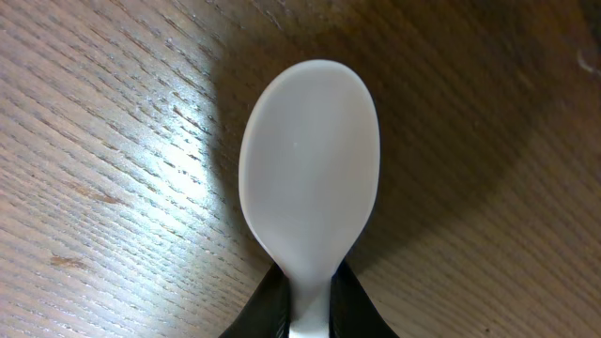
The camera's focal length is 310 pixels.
<question>Find the distance between the white plastic spoon at [310, 169] and the camera. No need to be exact.</question>
<answer>It's roughly 3 inches from the lens.</answer>
<question>Say the depth of point [229, 280]. No need to be exact.</question>
<answer>Looks like 4 inches.</answer>
<question>How far off is point [422, 315] from whoever took this picture? No need to be exact.</question>
<answer>Its depth is about 4 inches.</answer>
<question>Nearer to camera: point [132, 285], or point [392, 36]?</question>
<answer>It looks like point [392, 36] is nearer.</answer>
<question>what's the real distance point [392, 36] to point [422, 315]
No need to be exact.</question>
<answer>Close to 4 inches.</answer>
<question>Please tell me the depth of point [228, 177] as seen from the camera. No need to be exact.</question>
<answer>3 inches or so.</answer>
<question>How far is point [187, 176] from me, looking through this camera? No need to be exact.</question>
<answer>It's about 3 inches away.</answer>
<question>Quick one: depth of point [472, 84]? No need to be exact.</question>
<answer>The camera is 3 inches from point [472, 84].</answer>
